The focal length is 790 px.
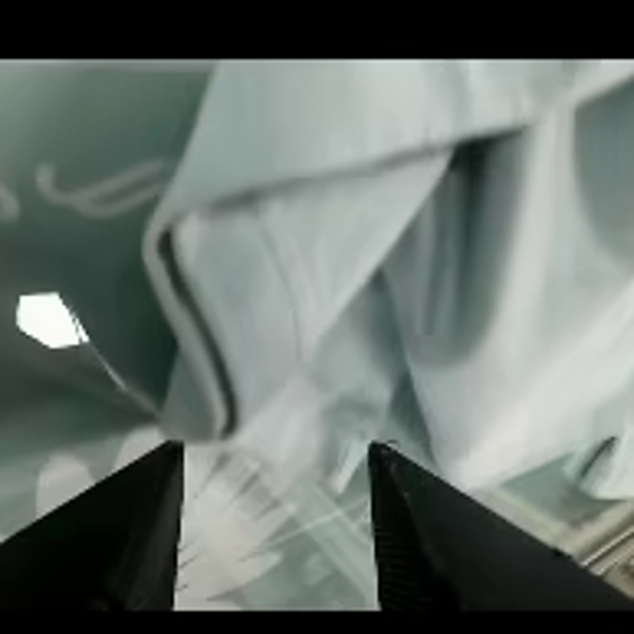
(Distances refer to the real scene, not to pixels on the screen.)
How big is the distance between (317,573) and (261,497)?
67 mm

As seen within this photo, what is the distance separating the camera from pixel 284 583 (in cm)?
25.9

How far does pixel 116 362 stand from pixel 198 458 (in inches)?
1.67

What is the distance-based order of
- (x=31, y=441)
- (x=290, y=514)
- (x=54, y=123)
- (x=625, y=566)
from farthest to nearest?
1. (x=625, y=566)
2. (x=290, y=514)
3. (x=31, y=441)
4. (x=54, y=123)

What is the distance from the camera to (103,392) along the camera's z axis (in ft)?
0.51

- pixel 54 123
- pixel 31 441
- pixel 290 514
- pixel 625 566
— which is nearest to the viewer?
pixel 54 123

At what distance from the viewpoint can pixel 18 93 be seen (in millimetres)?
115

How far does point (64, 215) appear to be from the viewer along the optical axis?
0.427 feet

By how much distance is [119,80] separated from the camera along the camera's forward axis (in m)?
0.12

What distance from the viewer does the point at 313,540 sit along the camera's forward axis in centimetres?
25.7

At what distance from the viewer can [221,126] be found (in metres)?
0.14

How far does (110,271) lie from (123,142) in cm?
2.4

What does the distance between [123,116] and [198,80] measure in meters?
0.01

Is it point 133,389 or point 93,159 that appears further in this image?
point 133,389

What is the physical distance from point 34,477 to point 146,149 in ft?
0.23

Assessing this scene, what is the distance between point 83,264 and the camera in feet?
0.45

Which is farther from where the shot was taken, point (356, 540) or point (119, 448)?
point (356, 540)

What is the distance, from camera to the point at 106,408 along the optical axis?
0.523 feet

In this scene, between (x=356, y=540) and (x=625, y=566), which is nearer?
(x=356, y=540)

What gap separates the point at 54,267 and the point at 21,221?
1.1 cm

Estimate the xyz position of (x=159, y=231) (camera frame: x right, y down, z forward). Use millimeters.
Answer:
(-29, -16, 143)

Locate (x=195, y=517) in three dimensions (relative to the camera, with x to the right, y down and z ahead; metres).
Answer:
(-0.031, 0.052, 0.201)

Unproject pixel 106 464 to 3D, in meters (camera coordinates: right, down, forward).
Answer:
(-0.045, 0.032, 0.168)
